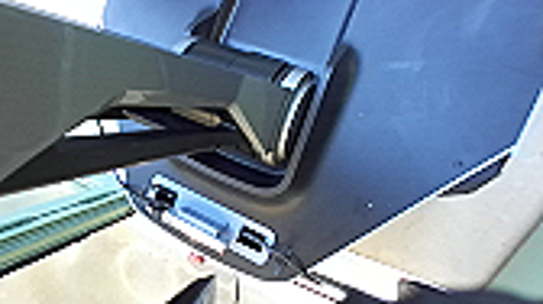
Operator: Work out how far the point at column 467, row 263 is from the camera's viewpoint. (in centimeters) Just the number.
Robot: 58.4
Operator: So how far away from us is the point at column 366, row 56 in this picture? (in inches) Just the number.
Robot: 14.1
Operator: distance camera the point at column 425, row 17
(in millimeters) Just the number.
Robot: 339
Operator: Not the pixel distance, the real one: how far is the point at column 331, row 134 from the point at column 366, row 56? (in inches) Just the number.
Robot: 4.1
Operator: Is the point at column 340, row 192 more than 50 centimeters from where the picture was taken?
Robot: no
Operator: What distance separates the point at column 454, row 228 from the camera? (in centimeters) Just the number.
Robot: 59.6
